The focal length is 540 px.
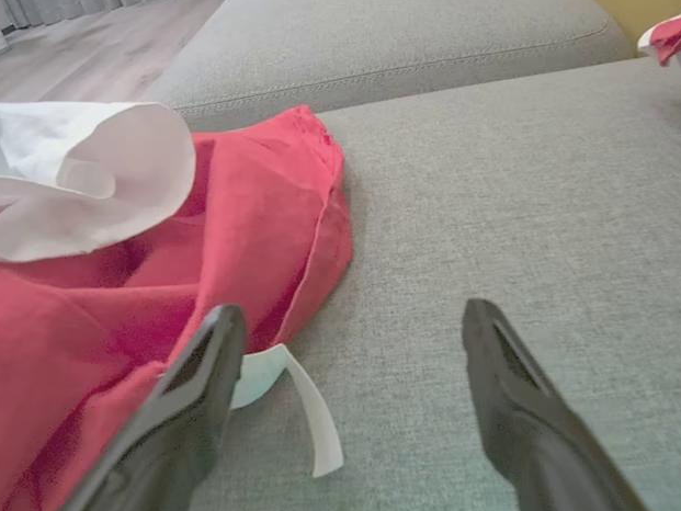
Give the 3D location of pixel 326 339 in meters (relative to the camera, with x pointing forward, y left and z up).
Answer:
(0.184, 0.005, -0.029)

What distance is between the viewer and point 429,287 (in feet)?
0.641

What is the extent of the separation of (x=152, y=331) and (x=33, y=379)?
0.116 ft

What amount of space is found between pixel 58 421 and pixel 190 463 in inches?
3.23

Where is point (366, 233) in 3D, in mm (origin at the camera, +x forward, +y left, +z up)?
(229, -11, 9)

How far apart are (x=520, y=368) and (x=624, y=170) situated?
7.46 inches

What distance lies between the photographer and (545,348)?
6.55 inches

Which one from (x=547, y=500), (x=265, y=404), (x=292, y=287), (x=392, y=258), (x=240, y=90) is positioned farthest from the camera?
(x=240, y=90)

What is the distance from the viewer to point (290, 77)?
57.0 cm

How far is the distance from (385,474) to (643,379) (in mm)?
79

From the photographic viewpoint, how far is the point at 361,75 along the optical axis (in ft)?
1.823

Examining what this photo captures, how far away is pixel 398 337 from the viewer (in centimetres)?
18.0

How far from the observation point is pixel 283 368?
0.171 m

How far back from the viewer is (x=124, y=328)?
0.158 meters

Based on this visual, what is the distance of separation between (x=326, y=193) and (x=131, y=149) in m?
0.076

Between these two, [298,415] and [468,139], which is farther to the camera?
[468,139]

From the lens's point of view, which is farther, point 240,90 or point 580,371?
point 240,90

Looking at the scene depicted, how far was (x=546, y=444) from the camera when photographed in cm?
7.0

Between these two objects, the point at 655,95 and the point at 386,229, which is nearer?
the point at 386,229

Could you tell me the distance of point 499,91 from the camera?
352mm

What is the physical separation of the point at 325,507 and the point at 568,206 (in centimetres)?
15.4

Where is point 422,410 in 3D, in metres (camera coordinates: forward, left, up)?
(0.157, -0.024, -0.046)

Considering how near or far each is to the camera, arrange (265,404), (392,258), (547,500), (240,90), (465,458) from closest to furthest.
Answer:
1. (547,500)
2. (465,458)
3. (265,404)
4. (392,258)
5. (240,90)
